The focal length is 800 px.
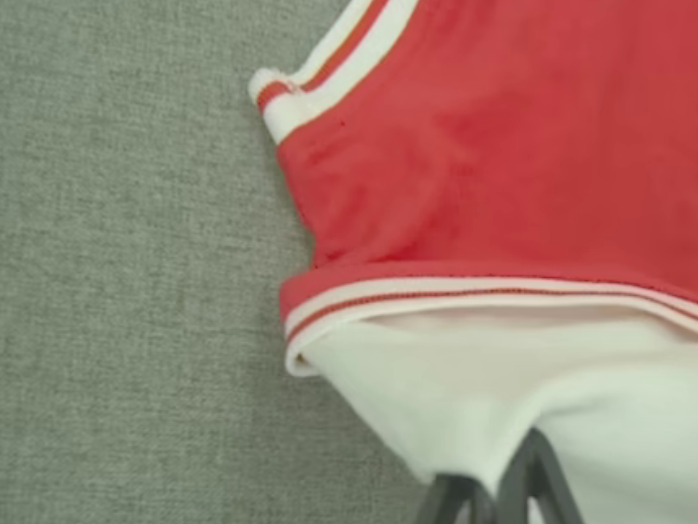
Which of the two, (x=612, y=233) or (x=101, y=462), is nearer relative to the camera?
(x=101, y=462)

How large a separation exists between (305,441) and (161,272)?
48 millimetres

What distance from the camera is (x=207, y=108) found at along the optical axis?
203 millimetres

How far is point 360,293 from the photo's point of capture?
15.5 cm

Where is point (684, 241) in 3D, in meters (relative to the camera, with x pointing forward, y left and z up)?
(0.215, -0.093, 0.006)

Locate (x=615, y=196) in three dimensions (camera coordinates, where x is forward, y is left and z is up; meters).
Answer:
(0.215, -0.072, 0.018)

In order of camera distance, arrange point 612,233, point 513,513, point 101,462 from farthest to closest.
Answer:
point 612,233
point 101,462
point 513,513

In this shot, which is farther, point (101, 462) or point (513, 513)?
point (101, 462)

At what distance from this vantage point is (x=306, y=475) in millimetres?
175

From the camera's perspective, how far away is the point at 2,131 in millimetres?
189

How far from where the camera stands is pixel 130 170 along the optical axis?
0.630ft

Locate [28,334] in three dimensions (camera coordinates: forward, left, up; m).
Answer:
(0.172, 0.064, -0.015)

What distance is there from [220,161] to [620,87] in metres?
0.116

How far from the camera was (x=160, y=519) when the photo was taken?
166mm

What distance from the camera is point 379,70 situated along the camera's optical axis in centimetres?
21.0

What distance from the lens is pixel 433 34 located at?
220 millimetres

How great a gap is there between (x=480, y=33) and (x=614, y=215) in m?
0.061

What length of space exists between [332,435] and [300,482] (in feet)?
0.042

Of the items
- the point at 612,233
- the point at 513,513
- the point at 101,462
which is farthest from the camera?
the point at 612,233

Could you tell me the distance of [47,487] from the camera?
6.44 inches

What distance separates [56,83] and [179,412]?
8.0 centimetres
